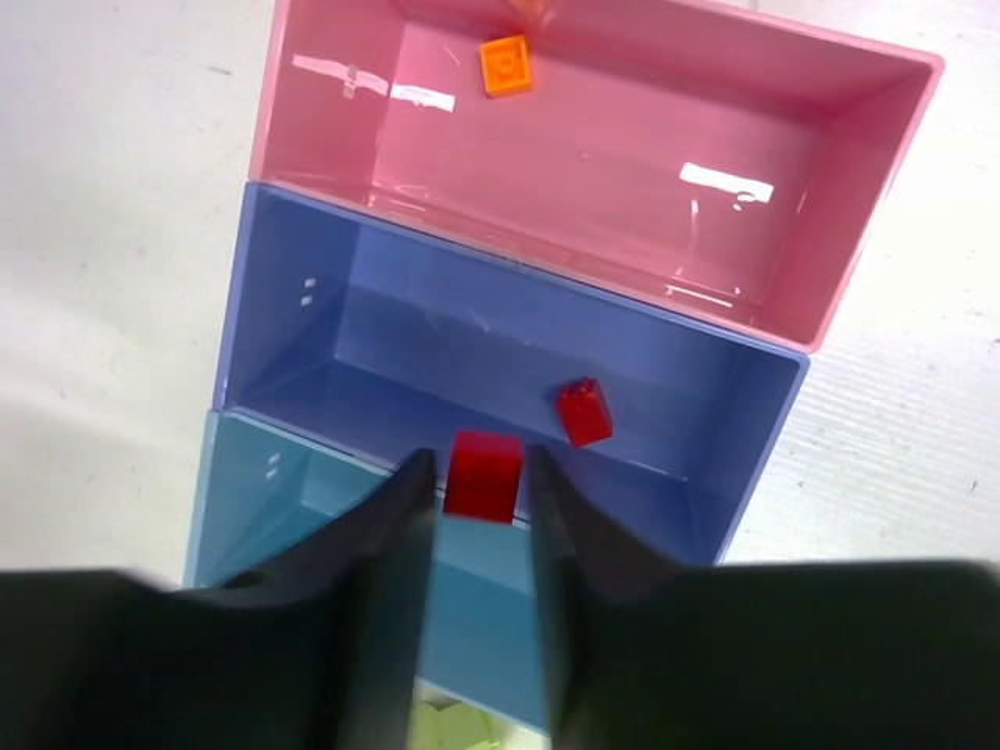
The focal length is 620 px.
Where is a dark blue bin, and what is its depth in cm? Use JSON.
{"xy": [422, 352], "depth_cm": 25.7}
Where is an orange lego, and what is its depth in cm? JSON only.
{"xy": [505, 66], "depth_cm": 21.7}
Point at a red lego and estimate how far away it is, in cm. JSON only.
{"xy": [483, 474], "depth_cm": 14.6}
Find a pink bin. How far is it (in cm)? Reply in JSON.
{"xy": [625, 172], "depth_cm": 22.4}
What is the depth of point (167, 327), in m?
0.284
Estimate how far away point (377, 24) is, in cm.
21.0
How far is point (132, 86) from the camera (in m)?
0.259
